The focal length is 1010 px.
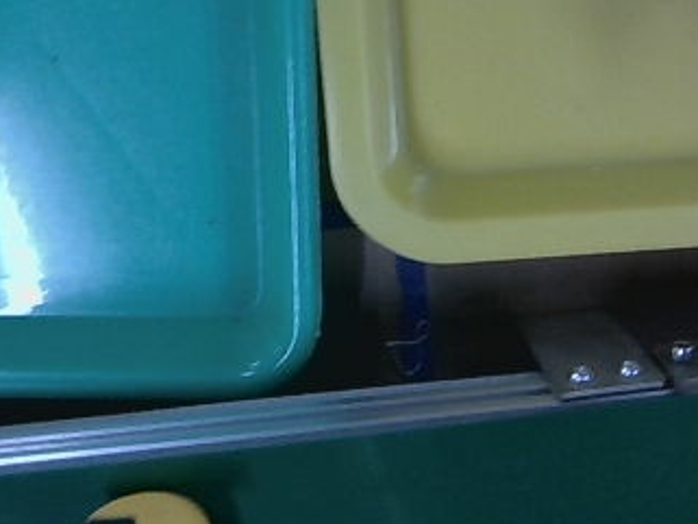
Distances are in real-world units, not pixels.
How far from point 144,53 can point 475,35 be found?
108 millimetres

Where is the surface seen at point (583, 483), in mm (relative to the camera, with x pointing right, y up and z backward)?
(68, -64, -299)

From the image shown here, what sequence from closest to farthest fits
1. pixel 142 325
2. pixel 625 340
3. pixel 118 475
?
pixel 118 475 < pixel 625 340 < pixel 142 325

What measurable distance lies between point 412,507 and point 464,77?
5.38 inches

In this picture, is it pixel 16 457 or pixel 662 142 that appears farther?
pixel 662 142

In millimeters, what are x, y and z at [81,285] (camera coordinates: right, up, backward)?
(-91, -8, -350)

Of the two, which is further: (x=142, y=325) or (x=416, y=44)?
(x=142, y=325)

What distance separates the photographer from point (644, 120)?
335 mm

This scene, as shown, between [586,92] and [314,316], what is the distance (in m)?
0.116

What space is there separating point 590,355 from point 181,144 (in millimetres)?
148

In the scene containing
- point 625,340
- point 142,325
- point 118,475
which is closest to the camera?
point 118,475

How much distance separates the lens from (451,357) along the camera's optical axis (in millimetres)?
364

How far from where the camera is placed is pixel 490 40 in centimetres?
32.6

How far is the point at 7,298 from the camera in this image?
1.153 ft

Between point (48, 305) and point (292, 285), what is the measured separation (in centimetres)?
8.9

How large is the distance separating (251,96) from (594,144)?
0.116 metres

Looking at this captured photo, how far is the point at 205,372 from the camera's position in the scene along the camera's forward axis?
0.334 metres

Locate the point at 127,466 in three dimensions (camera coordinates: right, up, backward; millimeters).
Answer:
(-64, -58, -299)

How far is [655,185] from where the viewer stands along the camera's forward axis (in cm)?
32.8

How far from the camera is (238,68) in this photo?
32.3 centimetres

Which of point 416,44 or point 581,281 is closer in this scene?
point 416,44

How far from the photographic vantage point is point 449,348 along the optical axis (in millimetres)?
363

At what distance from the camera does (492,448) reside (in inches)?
11.66
